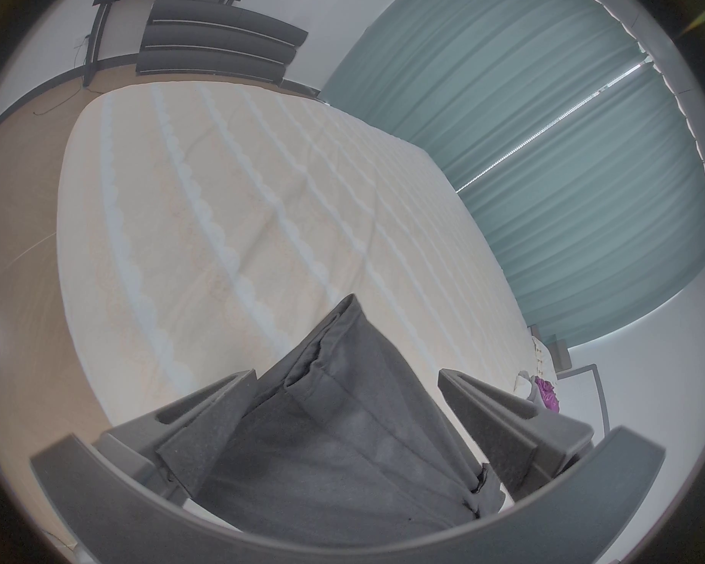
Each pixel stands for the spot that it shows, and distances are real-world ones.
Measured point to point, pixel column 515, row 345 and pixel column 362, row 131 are 38.8 inches apart.
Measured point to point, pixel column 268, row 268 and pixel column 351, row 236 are 5.0 inches apart.
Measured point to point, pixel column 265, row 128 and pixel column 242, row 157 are 3.9 inches apart.
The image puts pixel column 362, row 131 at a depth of 19.9 inches.
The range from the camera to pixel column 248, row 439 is 4.2 inches.
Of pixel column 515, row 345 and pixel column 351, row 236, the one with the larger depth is pixel column 515, row 345.
